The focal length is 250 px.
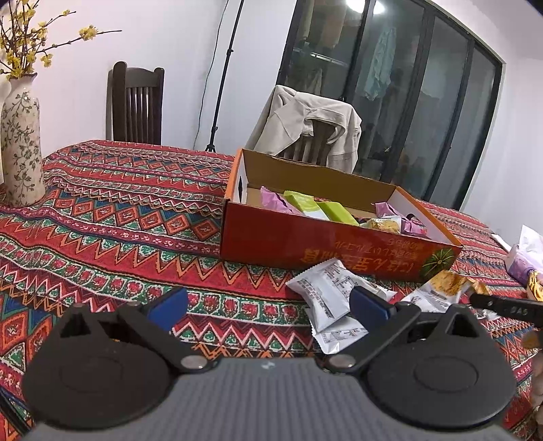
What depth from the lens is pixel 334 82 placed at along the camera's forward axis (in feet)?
5.97

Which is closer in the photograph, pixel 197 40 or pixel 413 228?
pixel 413 228

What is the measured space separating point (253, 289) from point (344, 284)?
8.8 centimetres

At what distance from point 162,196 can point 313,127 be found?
1.05 m

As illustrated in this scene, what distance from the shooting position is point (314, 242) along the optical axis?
261 millimetres

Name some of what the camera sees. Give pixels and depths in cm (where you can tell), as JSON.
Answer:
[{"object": "flowered vase", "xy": [22, 149]}, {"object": "red patterned tablecloth", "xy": [119, 217], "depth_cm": 28.8}]

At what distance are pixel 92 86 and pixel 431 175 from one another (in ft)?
8.94

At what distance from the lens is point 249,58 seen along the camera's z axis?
4.879 feet

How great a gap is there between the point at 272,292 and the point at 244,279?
0.03m

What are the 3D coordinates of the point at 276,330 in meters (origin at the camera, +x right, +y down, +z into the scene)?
(0.007, 0.090, 0.204)

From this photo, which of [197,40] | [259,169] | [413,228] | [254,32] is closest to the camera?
[413,228]

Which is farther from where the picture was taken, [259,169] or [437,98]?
[437,98]

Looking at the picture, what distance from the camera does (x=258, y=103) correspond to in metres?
1.68

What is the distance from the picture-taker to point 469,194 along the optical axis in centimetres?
219.6

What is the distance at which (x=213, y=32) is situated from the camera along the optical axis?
1253 millimetres

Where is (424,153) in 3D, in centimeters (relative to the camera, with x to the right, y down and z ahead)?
(152.0, -70.4, 207.6)

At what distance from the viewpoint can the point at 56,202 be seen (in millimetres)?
266

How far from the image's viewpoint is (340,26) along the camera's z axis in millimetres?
1550
